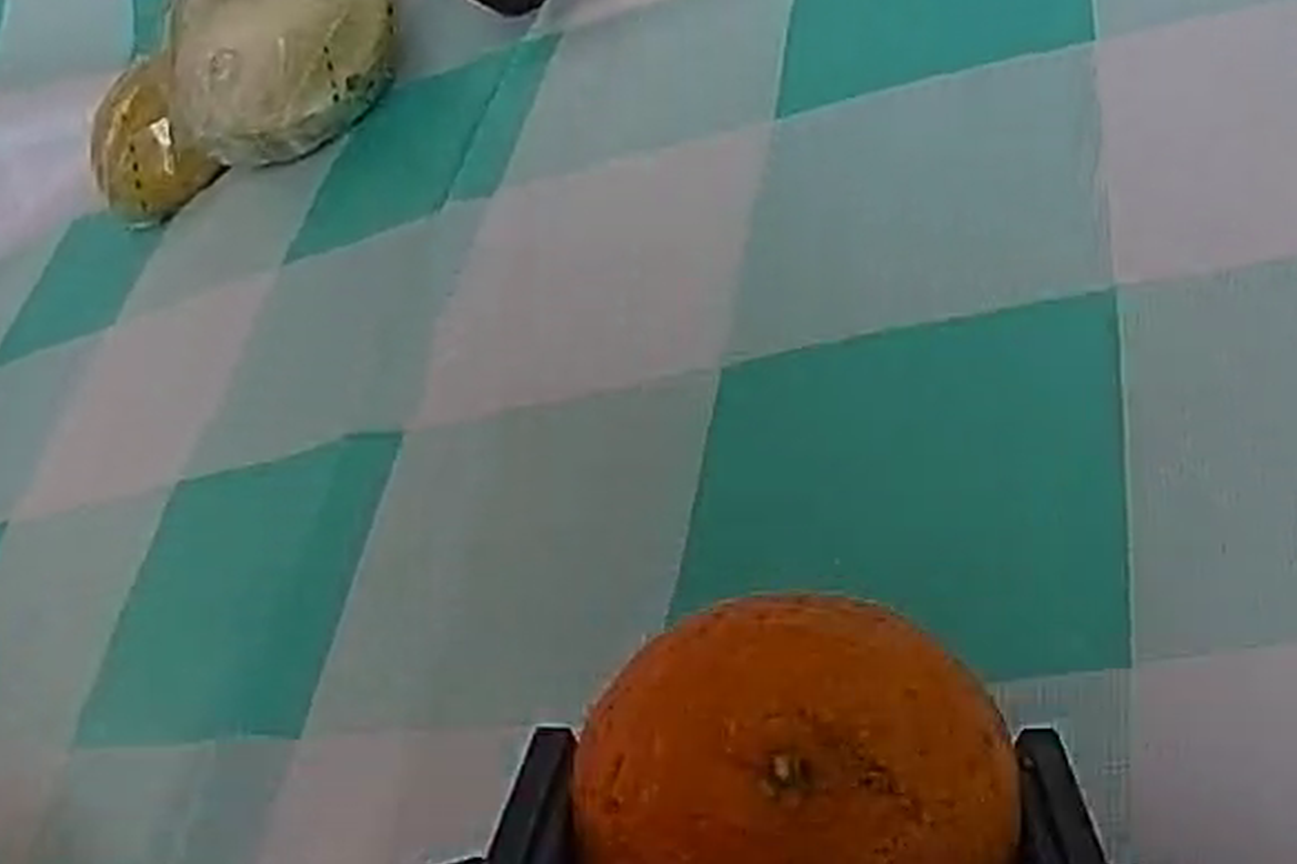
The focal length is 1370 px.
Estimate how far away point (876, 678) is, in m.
0.10
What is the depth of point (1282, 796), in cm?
12.3
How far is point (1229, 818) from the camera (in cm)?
12.3
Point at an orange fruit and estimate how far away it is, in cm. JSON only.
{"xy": [789, 771], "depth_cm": 9.8}
